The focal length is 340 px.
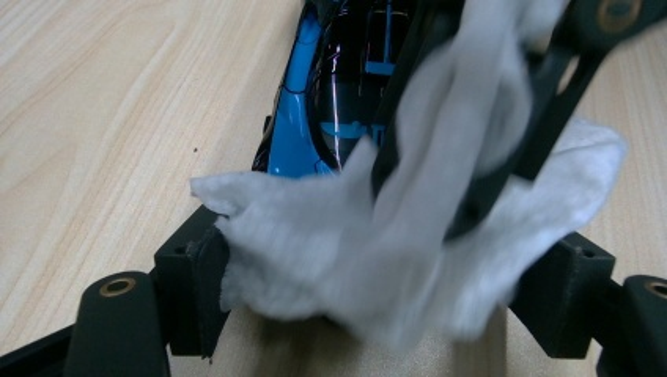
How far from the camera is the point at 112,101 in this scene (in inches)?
5.35

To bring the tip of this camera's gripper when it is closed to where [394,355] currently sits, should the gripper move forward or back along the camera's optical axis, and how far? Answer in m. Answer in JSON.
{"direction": "back", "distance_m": 0.022}

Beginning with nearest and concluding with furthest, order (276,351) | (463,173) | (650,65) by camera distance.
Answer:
1. (463,173)
2. (276,351)
3. (650,65)

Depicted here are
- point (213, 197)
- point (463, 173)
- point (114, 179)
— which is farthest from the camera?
point (114, 179)

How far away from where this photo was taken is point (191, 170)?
120 mm

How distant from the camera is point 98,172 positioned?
120mm

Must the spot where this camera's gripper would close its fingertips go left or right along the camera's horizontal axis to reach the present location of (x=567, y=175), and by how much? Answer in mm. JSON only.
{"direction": "right", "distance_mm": 35}

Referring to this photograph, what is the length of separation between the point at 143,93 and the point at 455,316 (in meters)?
0.14

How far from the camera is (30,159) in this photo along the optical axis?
0.12 m

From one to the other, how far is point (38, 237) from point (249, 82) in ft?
0.30

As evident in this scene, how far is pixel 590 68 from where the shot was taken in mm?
50

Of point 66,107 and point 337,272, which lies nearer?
point 337,272

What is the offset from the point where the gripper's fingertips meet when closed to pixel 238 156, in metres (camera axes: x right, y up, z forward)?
(-0.044, 0.019, 0.010)

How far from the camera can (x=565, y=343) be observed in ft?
0.21

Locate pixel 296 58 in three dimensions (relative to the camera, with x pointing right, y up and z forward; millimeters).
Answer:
(-11, 38, 100)

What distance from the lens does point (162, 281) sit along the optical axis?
0.06m

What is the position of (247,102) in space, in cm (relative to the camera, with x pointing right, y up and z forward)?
(-3.4, 3.4, 13.5)

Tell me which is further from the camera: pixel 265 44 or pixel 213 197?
pixel 265 44

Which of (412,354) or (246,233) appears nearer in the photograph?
(246,233)

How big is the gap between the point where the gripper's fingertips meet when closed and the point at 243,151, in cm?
4.9

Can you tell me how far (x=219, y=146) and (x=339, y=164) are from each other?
0.06 meters

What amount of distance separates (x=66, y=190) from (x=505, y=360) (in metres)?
0.15

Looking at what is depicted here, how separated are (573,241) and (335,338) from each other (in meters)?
0.06

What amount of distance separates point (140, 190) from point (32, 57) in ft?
0.31

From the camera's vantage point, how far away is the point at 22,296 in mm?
100

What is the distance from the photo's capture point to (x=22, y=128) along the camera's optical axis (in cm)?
13.0

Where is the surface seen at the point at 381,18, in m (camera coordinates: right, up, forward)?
(0.013, 0.048, 0.095)
